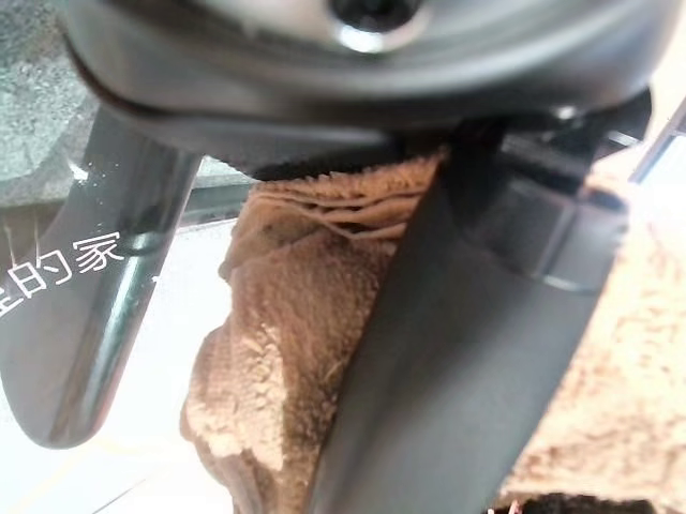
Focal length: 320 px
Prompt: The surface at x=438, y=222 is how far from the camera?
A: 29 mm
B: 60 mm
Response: B

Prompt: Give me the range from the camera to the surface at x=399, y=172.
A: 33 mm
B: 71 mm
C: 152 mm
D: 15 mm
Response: B

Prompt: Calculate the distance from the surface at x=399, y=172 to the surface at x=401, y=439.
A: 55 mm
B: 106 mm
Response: A

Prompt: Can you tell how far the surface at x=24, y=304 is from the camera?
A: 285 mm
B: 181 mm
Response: B

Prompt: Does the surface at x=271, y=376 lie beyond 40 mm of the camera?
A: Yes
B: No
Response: A

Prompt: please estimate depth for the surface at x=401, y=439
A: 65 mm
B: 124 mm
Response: A

